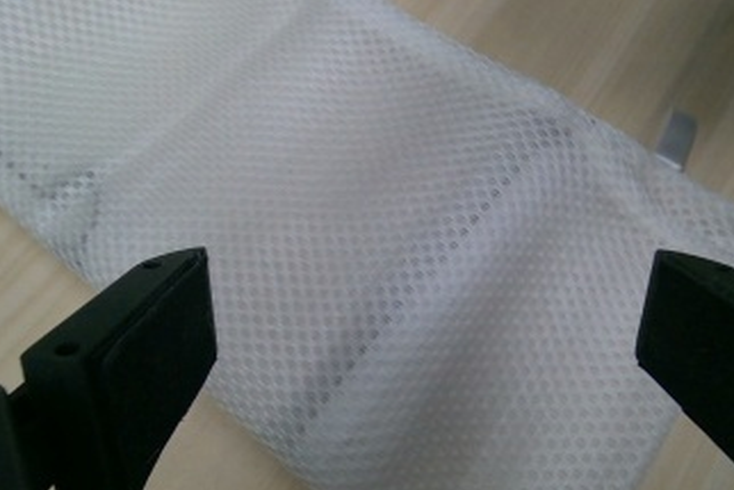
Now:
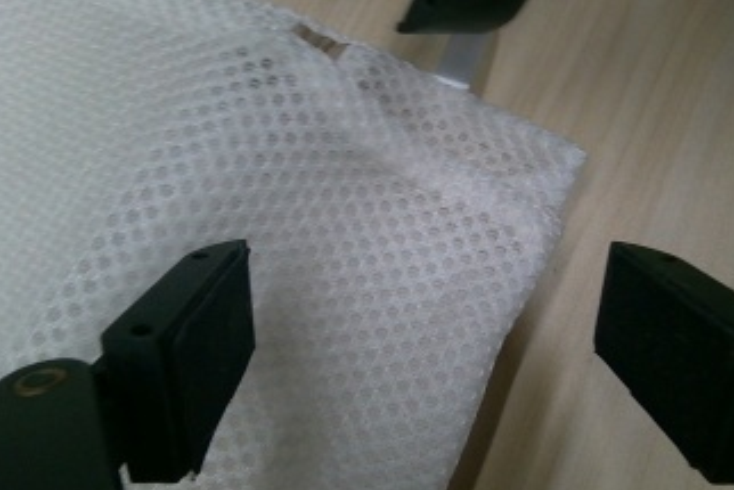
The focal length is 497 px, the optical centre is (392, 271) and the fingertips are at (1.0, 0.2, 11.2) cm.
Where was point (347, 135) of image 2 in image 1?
[610, 188]
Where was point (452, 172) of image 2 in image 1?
[671, 225]
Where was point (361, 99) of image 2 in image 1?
[622, 164]
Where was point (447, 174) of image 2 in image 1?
[668, 226]
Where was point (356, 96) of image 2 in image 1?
[620, 162]
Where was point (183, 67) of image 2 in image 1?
[504, 124]
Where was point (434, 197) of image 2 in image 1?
[660, 242]
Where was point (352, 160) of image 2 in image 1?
[609, 206]
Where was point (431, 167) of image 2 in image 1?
[659, 220]
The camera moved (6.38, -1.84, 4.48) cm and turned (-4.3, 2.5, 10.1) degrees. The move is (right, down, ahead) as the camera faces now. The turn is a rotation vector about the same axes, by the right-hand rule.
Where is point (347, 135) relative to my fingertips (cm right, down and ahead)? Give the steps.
Same point in image 1: (610, 188)
Lens distortion: small
Without the rotation = (610, 188) rotated by (4.3, -2.5, -10.1) degrees = (567, 116)
Parallax in x = 567 − 347 = 220 px
Pixels from centre = 567 − 392 = 175 px
Depth = (focal length × move right − pixels from centre × move ahead) ÷ parallax = (497 × 6.38 − 175 × 4.48) ÷ 220 = (3170.86 − 784) ÷ 220 = 2386.86 ÷ 220 = 10.8 cm
Right of the camera = (x − centre x) × depth ÷ focal length = (347 − 392) × 10.8 ÷ 497 = -1.0 cm
Down from the camera = (y − centre y) × depth ÷ focal length = (135 − 271) × 10.8 ÷ 497 = -3.0 cm
From the fingertips = (right, down, depth) − fingertips = (-1.0, -3.0, 10.8) − (1.0, 0.2, 11.2) = (-2.0, -3.2, -0.4) cm
Is that point where the fingertips would close? no
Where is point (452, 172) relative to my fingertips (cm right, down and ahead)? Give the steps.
Same point in image 1: (671, 225)
Lens distortion: small
Without the rotation = (671, 225) rotated by (4.3, -2.5, -10.1) degrees = (631, 143)
Parallax in x = 631 − 452 = 179 px
Pixels from centre = 631 − 392 = 239 px
Depth = (focal length × move right − pixels from centre × move ahead) ÷ parallax = (497 × 6.38 − 239 × 4.48) ÷ 179 = (3170.86 − 1070.72) ÷ 179 = 2100.14 ÷ 179 = 11.7 cm
Right of the camera = (x − centre x) × depth ÷ focal length = (452 − 392) × 11.7 ÷ 497 = 1.4 cm
Down from the camera = (y − centre y) × depth ÷ focal length = (172 − 271) × 11.7 ÷ 497 = -2.3 cm
From the fingertips = (right, down, depth) − fingertips = (1.4, -2.3, 11.7) − (1.0, 0.2, 11.2) = (0.4, -2.5, 0.5) cm
Is that point where the fingertips would close? no
